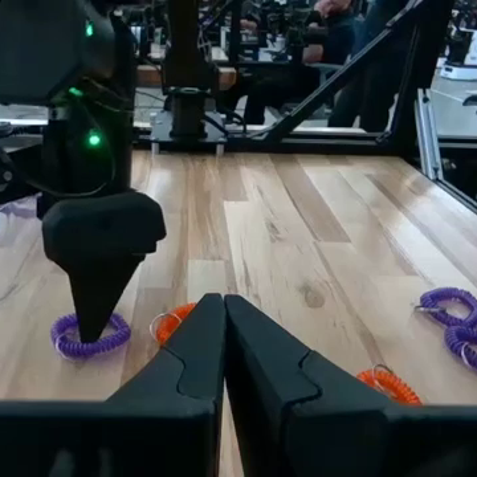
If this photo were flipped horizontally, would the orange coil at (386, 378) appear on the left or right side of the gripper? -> Left.
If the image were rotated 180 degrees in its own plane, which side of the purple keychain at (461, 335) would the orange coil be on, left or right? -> Right.
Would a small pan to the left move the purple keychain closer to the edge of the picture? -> Yes.
